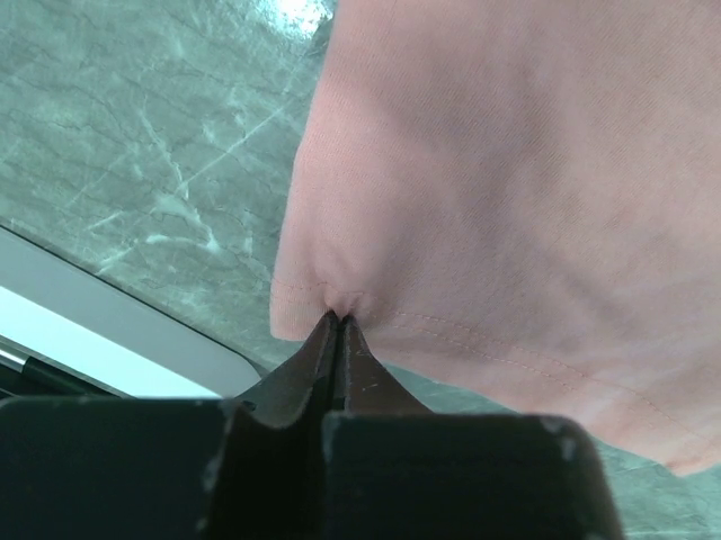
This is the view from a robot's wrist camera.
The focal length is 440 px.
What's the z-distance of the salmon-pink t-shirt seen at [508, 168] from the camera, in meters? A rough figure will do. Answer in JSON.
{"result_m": 0.11}
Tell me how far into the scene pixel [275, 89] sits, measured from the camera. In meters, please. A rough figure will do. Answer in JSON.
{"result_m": 0.10}
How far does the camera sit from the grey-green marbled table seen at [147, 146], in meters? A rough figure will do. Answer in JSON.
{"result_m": 0.12}
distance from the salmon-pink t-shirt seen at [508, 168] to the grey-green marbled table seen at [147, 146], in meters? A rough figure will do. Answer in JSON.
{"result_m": 0.09}
